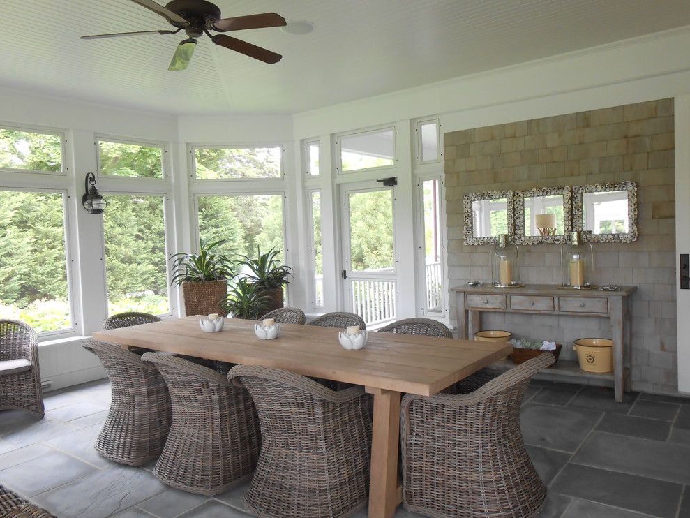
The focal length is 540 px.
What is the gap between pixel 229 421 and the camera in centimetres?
297

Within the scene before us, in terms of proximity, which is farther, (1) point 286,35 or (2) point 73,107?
(2) point 73,107

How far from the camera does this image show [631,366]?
4431 millimetres

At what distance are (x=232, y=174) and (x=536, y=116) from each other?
138 inches

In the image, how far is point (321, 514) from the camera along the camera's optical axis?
8.27 ft

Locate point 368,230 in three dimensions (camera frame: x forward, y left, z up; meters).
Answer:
(6.09, -0.27, 0.32)

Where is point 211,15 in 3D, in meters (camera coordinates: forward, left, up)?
(2.75, 0.69, 1.25)

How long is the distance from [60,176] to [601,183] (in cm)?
507

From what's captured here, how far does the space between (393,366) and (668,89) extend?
338cm

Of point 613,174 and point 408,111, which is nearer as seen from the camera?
point 613,174

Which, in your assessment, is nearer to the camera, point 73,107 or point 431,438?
point 431,438

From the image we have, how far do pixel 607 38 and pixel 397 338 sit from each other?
2.98m

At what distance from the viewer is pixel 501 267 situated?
484 cm

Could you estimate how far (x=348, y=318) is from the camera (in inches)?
155

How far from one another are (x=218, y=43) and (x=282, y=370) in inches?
73.4

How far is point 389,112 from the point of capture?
5.68 m

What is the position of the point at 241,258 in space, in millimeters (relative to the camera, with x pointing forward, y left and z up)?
(6515, 1254, 4)

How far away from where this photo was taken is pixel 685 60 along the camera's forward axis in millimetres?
4095

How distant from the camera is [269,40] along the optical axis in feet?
13.2

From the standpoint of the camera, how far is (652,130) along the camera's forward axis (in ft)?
14.0

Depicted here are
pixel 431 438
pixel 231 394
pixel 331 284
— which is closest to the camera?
pixel 431 438

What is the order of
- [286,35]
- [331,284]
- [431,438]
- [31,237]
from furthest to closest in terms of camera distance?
[331,284] > [31,237] > [286,35] > [431,438]

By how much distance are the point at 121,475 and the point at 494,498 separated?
2.13 metres
